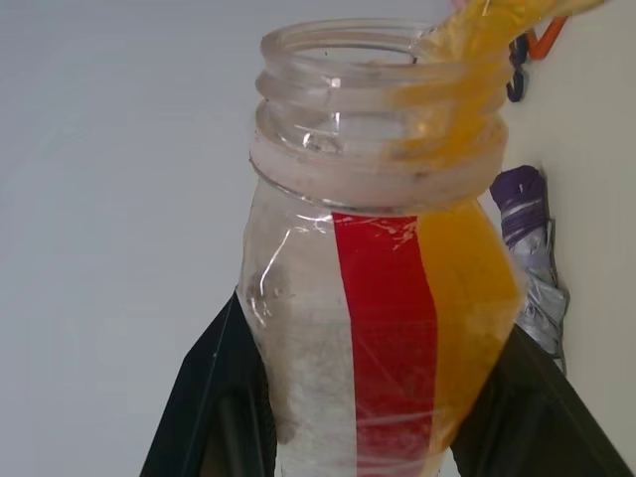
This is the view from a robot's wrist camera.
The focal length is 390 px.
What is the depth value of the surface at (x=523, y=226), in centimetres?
The camera is 42.1 centimetres from the surface at (x=523, y=226).

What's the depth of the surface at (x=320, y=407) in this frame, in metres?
The surface at (x=320, y=407) sits about 0.066 metres away.

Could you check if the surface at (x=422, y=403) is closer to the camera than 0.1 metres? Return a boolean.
true

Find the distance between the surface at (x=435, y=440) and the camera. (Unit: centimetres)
Roughly 6.9 centimetres.

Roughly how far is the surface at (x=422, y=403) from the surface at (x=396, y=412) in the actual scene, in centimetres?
Estimated: 0.5 centimetres.

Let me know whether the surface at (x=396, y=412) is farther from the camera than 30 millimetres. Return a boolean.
true

